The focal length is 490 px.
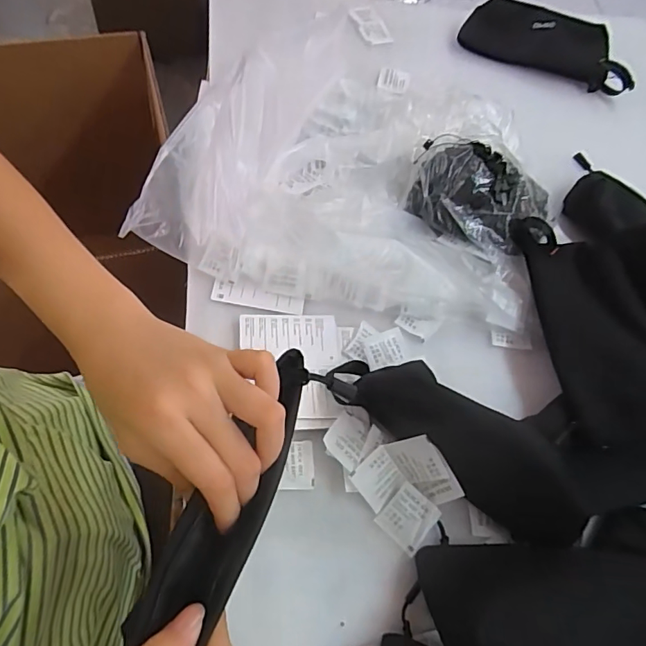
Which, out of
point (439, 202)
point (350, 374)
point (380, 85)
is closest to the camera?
point (350, 374)

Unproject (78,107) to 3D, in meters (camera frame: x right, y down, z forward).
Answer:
(-0.532, -0.468, 1.003)

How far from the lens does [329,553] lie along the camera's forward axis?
383mm

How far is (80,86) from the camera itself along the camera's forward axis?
3.139ft

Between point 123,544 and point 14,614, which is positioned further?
point 123,544

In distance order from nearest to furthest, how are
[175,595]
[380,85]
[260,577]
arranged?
1. [175,595]
2. [260,577]
3. [380,85]

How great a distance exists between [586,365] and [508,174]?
201 mm

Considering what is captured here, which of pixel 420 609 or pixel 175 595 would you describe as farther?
pixel 420 609

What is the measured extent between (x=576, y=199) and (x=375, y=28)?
0.362 m

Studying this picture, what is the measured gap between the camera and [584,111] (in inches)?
27.16

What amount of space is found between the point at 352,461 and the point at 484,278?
0.232 m

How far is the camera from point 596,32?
68.3 cm

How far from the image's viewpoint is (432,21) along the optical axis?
0.738 m

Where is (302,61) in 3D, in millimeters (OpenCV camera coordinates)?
(-25, -294, 547)

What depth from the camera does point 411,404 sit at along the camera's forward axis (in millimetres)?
383

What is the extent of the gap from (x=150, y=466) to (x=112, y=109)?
99.6 cm

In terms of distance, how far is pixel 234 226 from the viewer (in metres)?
0.450

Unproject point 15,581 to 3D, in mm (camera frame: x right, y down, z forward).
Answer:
(-174, 146, 256)

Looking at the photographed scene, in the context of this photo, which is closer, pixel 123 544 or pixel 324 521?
pixel 123 544

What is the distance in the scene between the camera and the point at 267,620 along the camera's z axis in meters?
0.353

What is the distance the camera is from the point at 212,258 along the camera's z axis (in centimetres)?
46.0

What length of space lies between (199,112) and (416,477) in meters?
0.392

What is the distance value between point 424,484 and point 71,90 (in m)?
1.033
